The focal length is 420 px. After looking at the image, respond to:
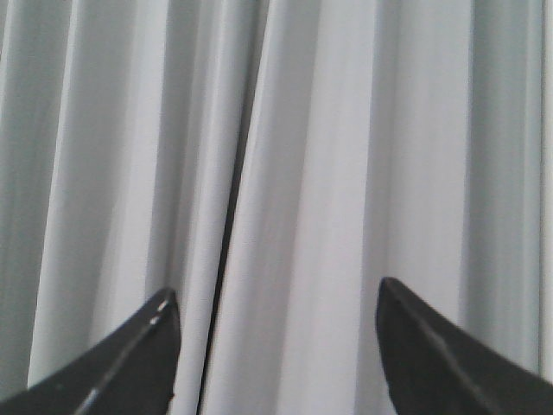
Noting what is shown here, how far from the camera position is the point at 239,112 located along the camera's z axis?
67.0 centimetres

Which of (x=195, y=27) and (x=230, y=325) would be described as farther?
(x=195, y=27)

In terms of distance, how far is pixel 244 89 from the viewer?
26.54 inches

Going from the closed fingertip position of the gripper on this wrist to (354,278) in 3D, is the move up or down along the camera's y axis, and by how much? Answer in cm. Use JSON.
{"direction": "down", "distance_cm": 9.2}

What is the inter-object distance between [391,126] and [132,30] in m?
0.436

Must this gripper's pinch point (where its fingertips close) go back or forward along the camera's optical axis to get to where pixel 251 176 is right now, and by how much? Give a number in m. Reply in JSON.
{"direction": "forward", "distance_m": 0.515}

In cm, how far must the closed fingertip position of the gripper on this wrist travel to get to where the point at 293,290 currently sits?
57.0

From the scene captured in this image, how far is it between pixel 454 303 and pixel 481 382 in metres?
0.654

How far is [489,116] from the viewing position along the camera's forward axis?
689mm

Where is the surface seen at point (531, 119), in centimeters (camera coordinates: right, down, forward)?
(40.1, -12.1, 66.7)

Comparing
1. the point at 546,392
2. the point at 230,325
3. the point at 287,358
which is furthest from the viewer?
the point at 287,358

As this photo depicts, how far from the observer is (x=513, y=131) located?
0.682m

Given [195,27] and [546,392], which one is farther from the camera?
[195,27]

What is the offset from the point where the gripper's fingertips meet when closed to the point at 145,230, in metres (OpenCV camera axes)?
(-0.190, 0.016, 0.507)

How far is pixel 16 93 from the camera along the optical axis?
24.96 inches

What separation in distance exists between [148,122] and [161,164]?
6.6 centimetres

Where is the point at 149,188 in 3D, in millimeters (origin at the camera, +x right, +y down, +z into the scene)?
(-182, -13, 627)

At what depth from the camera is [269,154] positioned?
647mm

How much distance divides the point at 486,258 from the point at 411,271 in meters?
0.118

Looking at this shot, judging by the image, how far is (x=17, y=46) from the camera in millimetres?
628

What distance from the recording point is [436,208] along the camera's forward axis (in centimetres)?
67.7

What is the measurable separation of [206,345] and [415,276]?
34.3 centimetres

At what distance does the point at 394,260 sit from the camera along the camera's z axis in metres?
0.692

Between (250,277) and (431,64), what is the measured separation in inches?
17.57

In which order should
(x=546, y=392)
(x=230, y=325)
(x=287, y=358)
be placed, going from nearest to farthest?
1. (x=546, y=392)
2. (x=230, y=325)
3. (x=287, y=358)

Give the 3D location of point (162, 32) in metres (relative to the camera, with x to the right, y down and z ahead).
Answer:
(-0.166, -0.246, 0.639)
